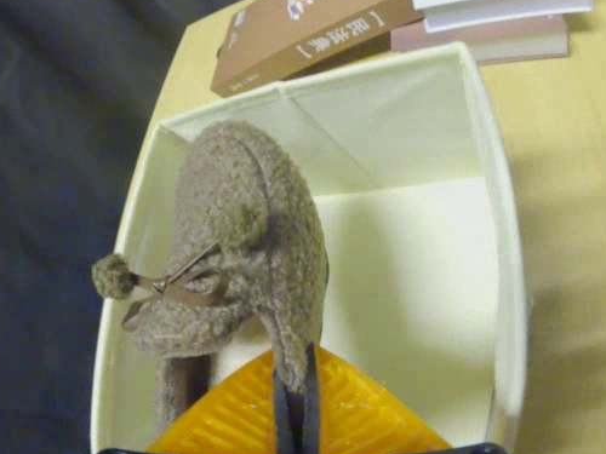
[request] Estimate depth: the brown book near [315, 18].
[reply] 36.7 cm.
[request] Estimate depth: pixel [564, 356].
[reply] 22.0 cm.
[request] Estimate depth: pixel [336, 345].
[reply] 29.2 cm.
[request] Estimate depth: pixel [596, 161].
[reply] 24.7 cm.
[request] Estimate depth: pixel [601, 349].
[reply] 20.6 cm.
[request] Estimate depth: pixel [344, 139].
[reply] 24.2 cm.
